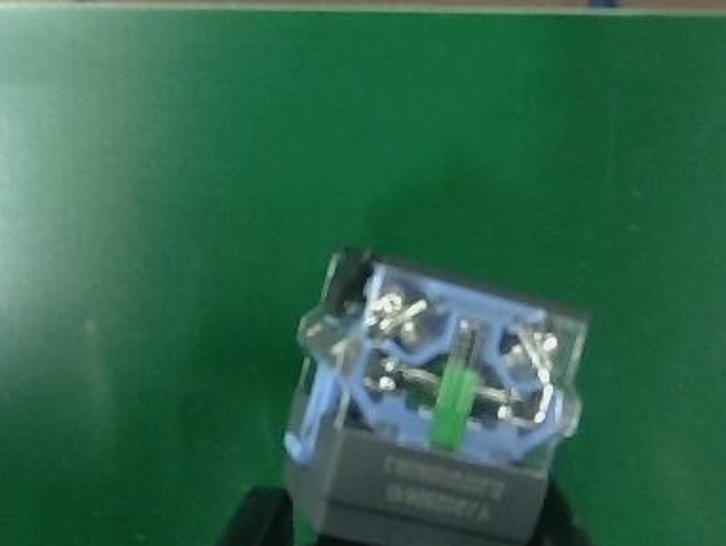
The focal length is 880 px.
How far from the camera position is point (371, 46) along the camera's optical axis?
16.2 centimetres

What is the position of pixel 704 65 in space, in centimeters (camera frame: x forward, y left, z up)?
(16.9, -6.5, 4.0)

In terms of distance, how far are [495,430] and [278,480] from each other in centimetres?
5.9

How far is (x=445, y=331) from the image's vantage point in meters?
0.128

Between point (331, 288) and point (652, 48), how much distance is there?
0.266ft

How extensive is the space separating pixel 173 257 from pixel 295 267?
0.90 inches

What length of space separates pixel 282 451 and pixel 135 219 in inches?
2.06

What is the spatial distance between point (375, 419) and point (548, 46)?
0.270ft

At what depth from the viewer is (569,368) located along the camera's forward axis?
0.131 meters

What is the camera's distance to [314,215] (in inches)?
6.49

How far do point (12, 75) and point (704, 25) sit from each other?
0.130 metres

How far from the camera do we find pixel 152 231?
0.162 meters

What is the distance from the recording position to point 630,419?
0.584 feet

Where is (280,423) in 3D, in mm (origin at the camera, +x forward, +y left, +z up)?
(170, 16, -29)

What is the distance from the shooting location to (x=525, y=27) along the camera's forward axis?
164 millimetres

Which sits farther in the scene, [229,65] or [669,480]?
[669,480]

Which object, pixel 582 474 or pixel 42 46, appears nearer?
pixel 42 46

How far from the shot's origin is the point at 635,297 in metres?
0.174

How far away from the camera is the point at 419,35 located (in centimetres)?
16.2

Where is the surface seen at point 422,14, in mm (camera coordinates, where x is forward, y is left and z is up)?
(162, -11, 48)

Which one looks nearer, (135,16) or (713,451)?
(135,16)
